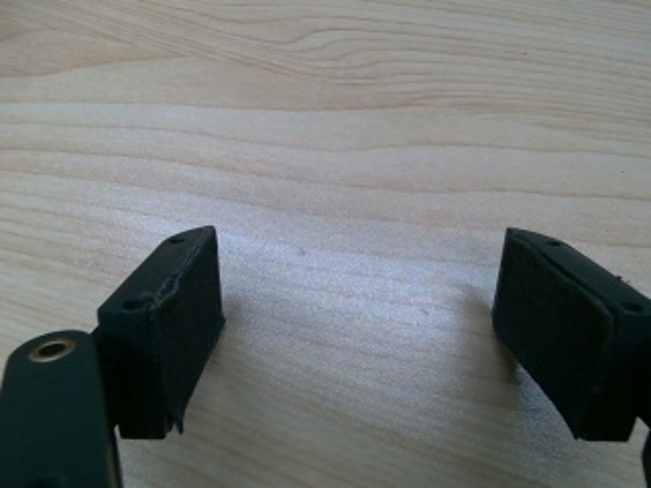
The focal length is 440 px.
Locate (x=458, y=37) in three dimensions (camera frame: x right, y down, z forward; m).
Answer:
(0.046, -0.072, 0.154)

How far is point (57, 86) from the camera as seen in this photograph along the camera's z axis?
0.14 meters

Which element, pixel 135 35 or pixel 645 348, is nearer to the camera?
pixel 645 348

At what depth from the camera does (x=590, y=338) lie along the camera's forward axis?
6.6 centimetres

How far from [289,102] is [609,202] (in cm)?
9.7

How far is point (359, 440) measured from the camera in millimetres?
92

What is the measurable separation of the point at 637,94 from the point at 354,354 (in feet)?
0.41

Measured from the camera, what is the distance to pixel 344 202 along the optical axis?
121mm

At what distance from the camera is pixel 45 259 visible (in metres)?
0.11

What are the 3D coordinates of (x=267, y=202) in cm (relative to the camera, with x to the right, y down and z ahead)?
(-1.6, -1.1, 12.1)

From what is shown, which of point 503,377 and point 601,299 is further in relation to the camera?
point 503,377

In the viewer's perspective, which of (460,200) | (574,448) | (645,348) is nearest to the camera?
(645,348)

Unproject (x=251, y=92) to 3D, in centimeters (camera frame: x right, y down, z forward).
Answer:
(-2.4, -4.8, 14.1)

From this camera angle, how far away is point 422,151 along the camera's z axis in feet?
0.42

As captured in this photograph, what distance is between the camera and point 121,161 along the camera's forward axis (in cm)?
12.7

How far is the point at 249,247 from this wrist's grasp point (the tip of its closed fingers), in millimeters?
29

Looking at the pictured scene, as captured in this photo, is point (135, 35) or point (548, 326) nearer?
point (548, 326)

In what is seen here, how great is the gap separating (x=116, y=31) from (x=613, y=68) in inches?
6.72

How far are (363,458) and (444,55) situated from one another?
12.7cm

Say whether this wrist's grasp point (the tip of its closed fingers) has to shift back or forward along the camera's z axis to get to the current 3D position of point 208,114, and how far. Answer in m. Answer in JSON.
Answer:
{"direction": "forward", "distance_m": 0.024}

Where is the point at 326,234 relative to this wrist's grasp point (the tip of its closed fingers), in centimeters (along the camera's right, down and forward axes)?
(-0.8, -1.1, 0.4)

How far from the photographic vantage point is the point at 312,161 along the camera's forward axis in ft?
0.42

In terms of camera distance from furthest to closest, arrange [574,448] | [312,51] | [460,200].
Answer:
1. [312,51]
2. [460,200]
3. [574,448]

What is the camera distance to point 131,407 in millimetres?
67

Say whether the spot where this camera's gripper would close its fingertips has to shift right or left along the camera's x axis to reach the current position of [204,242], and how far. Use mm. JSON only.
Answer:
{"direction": "left", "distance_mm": 31}

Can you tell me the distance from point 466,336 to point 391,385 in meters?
0.02

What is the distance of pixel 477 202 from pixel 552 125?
0.04 m
